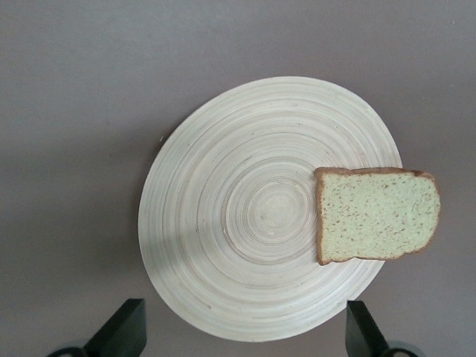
Distance from the fingertips to the plate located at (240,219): twenty-one centimetres.
